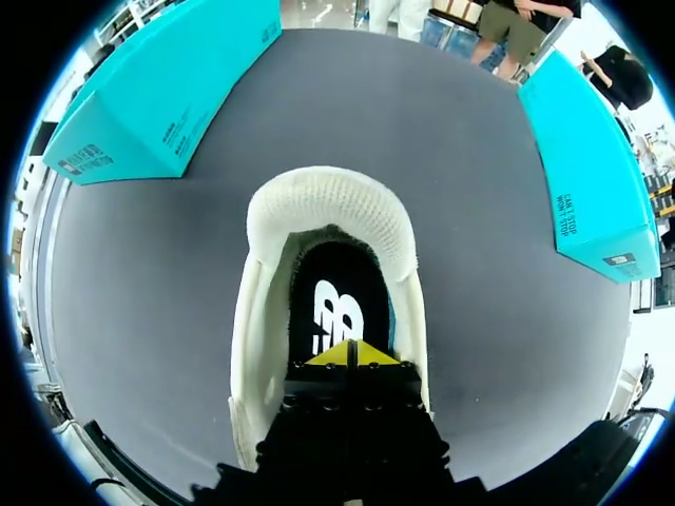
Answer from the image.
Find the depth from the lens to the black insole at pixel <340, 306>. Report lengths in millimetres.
112mm
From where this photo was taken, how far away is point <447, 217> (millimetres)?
175mm
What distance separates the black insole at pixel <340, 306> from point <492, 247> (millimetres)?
152mm
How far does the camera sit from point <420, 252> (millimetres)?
168mm
